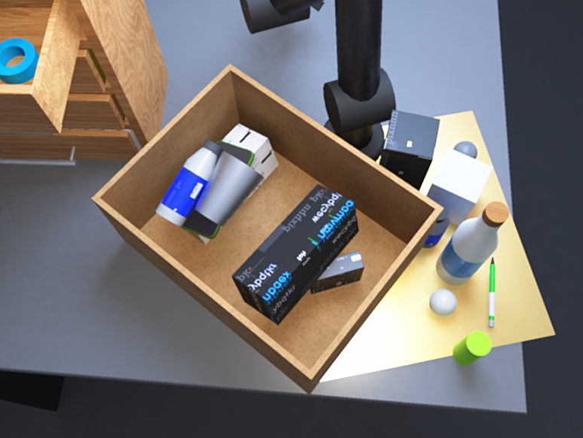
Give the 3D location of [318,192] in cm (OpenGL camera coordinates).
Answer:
(4.1, 4.0, -87.8)

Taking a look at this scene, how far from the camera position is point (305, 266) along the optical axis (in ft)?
2.698

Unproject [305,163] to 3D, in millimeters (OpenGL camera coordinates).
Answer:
(23, 95, -1002)

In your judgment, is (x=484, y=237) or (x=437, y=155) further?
(x=437, y=155)

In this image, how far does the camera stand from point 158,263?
897 mm

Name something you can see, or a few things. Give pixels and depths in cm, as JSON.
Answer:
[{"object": "cylinder", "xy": [471, 348], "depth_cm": 82.7}, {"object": "ball", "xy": [443, 302], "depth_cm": 89.7}, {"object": "bottle", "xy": [471, 245], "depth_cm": 81.1}, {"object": "pen", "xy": [491, 294], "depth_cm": 93.5}]

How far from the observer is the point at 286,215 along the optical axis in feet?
3.281

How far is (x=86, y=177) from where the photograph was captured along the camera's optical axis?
1.039 m

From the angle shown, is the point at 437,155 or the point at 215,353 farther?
the point at 437,155

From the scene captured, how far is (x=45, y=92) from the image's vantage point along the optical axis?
0.662 meters

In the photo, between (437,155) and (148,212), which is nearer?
(148,212)

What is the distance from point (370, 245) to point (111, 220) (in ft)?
1.365

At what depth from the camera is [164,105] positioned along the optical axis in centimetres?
109.5

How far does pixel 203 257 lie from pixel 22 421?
3.840 ft

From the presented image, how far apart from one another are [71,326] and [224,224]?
1.037ft

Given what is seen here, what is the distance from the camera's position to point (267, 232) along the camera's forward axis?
98.8cm

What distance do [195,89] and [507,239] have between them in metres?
0.627

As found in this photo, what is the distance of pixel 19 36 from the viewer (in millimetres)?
756
